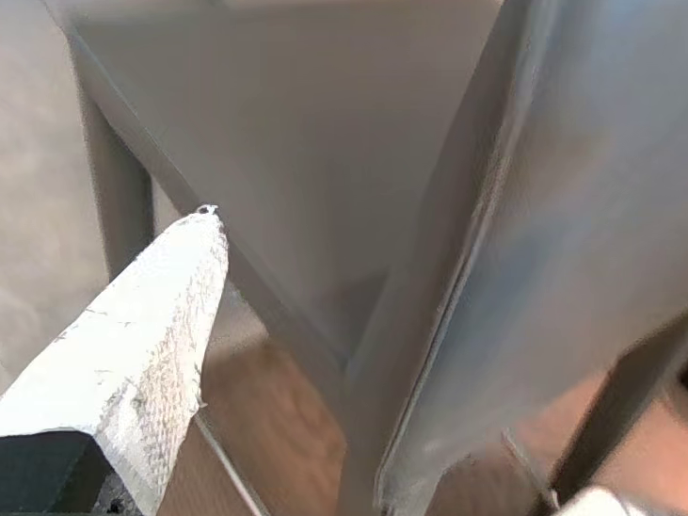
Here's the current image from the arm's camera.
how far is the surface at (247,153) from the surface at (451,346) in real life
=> ~24.4 cm.
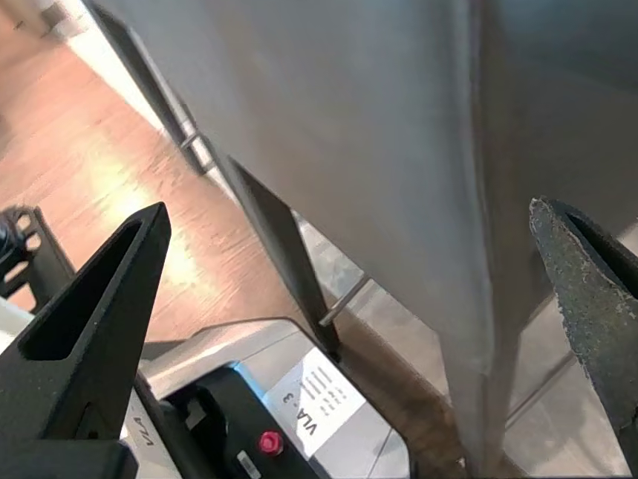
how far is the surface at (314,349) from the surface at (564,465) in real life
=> ~39.5 cm.
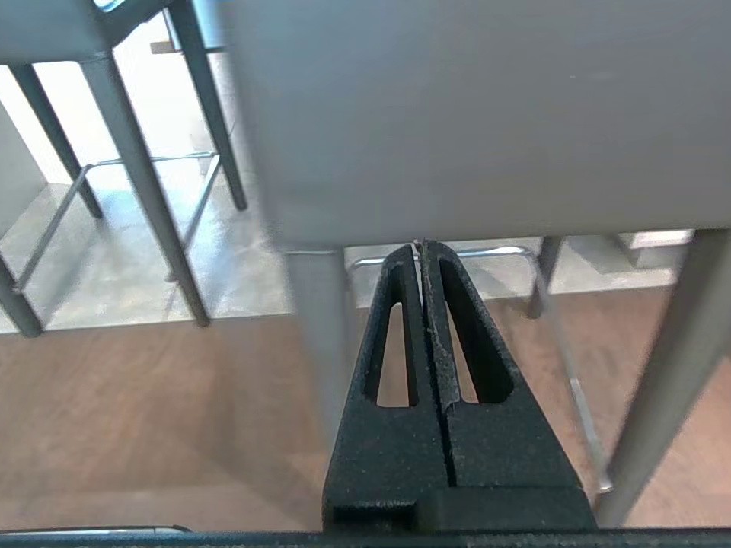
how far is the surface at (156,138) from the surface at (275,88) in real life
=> ~158.1 cm.
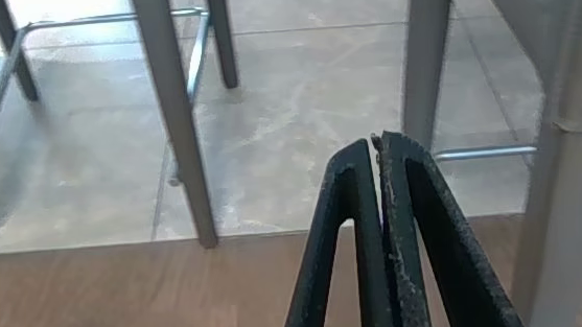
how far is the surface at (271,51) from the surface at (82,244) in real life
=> ~58.4 cm.
